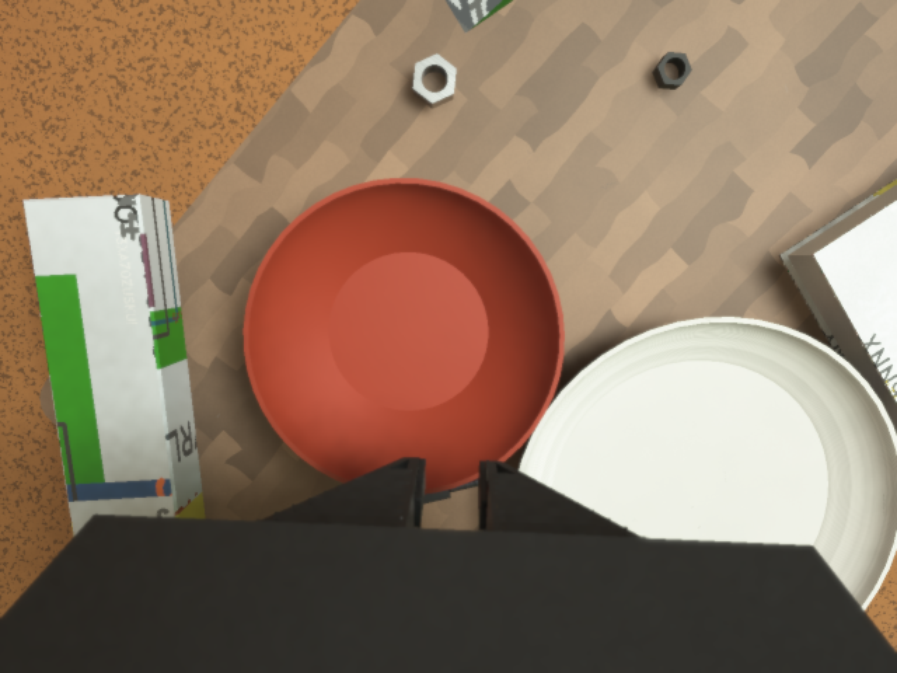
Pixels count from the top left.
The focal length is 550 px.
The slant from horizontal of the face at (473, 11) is 25°.
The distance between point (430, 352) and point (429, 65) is 91 mm.
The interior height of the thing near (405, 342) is 23 mm.
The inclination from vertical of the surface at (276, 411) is 25°.
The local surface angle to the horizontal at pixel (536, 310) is 53°.
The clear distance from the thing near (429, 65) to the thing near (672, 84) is 64 mm.
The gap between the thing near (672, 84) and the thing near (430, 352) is 70 mm.
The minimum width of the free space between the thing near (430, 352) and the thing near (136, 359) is 29 mm.
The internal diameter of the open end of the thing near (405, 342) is 92 mm.
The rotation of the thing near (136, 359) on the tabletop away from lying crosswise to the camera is 87°.
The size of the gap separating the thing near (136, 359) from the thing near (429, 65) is 87 mm.
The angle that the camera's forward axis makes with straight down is 8°.
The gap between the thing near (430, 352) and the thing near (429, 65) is 31 mm.
